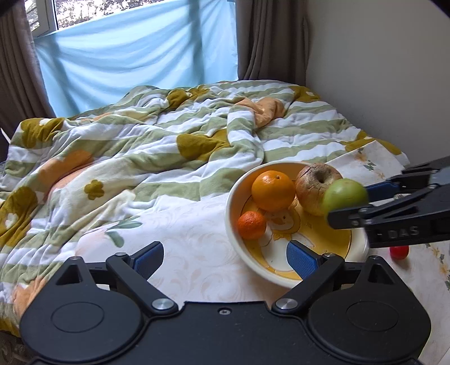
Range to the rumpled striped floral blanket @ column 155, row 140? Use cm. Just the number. 67.2
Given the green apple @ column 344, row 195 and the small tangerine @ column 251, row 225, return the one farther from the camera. small tangerine
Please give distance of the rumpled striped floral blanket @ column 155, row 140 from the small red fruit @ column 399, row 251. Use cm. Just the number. 72.2
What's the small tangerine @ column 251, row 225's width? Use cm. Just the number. 3.6
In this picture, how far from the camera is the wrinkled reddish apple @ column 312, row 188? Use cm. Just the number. 24.4
